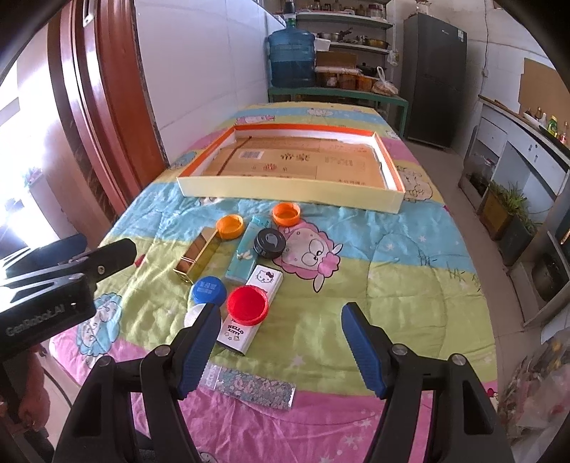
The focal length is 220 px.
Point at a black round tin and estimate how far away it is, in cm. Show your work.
Position in the image: (269, 243)
Endpoints: (256, 235), (282, 251)
Apparent size = sqrt((282 - 256)^2 + (251 - 235)^2) = 31 px
Actual size ≈ 2.9 cm
Distance = focal length * actual size / apparent size = 220 * 2.9 / 31 = 20.6 cm
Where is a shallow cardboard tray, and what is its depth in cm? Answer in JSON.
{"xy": [285, 194], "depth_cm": 25.9}
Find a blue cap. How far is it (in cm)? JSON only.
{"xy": [208, 289], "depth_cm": 17.5}
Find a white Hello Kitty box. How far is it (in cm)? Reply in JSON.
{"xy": [236, 336], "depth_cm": 15.0}
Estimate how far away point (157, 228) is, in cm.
25.0
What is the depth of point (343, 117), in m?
0.538
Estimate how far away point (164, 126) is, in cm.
34.5
